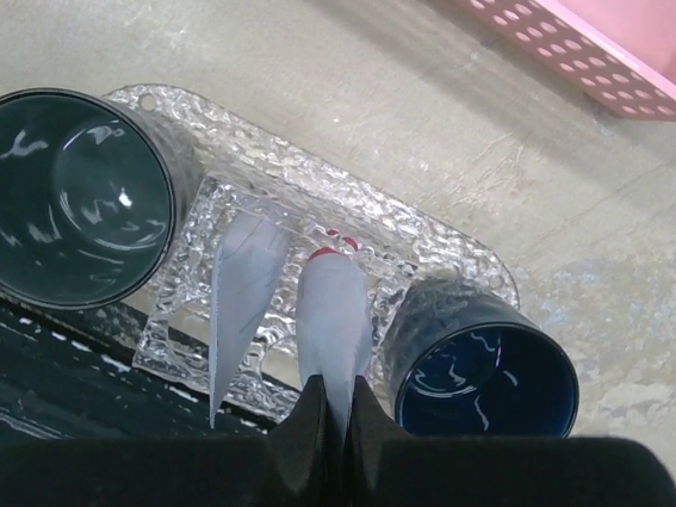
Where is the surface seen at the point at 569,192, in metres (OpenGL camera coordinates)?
(0.142, 0.037, -0.314)

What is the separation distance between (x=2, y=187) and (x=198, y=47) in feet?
0.400

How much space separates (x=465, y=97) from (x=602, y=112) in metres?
0.085

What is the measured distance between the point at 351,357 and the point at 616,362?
0.282 m

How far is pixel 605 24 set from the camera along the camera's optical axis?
0.291 metres

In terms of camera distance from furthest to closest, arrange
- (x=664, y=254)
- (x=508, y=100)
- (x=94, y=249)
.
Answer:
1. (x=664, y=254)
2. (x=508, y=100)
3. (x=94, y=249)

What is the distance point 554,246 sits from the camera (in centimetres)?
32.1

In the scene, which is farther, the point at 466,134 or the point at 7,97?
the point at 466,134

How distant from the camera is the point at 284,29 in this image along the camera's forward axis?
28.3 cm

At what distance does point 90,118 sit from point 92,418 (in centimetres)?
18.3

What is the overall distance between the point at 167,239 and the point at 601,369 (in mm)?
291

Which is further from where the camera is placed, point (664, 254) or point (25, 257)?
point (664, 254)

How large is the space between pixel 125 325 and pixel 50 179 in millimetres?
95

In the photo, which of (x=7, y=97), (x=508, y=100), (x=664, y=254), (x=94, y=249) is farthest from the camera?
(x=664, y=254)

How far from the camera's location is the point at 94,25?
10.89 inches

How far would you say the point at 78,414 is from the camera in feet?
1.052

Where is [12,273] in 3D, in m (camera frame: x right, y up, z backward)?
(-0.137, -0.009, -0.219)

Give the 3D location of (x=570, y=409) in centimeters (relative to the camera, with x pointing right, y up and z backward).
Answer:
(11.2, -7.5, -24.5)

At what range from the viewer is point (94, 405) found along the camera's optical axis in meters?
0.320

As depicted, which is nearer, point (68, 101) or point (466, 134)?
point (68, 101)

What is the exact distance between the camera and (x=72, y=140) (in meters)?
0.269

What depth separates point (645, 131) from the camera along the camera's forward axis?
0.308 m

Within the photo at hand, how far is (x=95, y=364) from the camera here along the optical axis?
31.6 centimetres
